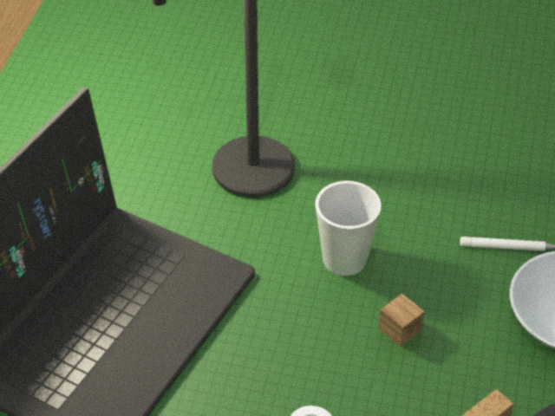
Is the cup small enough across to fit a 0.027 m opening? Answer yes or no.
No
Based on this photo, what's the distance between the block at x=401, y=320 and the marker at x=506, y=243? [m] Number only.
0.20
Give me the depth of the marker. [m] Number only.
1.54
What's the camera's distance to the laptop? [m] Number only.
1.49
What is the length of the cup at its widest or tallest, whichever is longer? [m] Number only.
0.12
